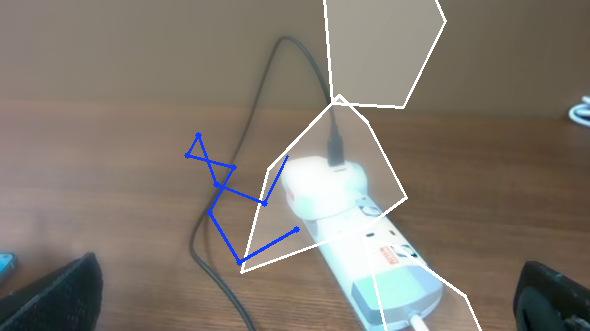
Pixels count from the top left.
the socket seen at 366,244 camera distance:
34.2 centimetres.
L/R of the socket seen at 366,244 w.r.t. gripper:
Right.
